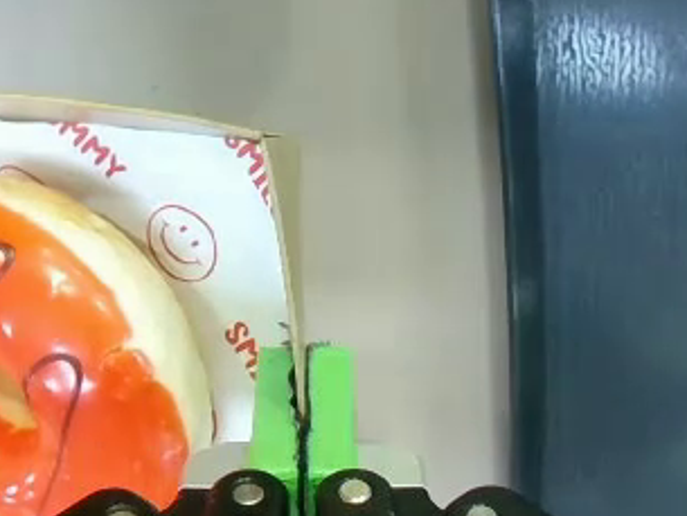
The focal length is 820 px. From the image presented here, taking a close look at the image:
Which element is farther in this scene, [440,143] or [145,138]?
[440,143]

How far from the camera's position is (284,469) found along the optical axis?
11.7cm

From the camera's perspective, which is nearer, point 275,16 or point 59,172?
point 59,172

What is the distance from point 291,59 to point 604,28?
133 mm

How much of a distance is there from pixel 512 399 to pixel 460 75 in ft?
0.491

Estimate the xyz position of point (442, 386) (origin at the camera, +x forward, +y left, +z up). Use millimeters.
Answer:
(387, -47, -62)

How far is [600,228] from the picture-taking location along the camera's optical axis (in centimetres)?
34.6

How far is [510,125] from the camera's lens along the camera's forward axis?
1.083ft

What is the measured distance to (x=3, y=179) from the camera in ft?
0.481

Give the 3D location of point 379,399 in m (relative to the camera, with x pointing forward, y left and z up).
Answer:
(0.392, -0.018, -0.069)

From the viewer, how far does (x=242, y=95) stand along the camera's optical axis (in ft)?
1.134

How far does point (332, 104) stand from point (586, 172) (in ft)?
0.370

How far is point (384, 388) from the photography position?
39.0 cm

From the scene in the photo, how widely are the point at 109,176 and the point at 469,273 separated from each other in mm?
241

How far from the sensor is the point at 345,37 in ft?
1.092

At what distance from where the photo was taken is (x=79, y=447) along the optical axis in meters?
0.150

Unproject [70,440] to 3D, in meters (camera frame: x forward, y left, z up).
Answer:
(0.150, 0.052, -0.036)

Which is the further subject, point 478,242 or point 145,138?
point 478,242

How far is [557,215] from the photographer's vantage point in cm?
34.6

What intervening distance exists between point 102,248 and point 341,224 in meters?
0.223

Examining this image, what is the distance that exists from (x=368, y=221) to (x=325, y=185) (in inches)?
0.97
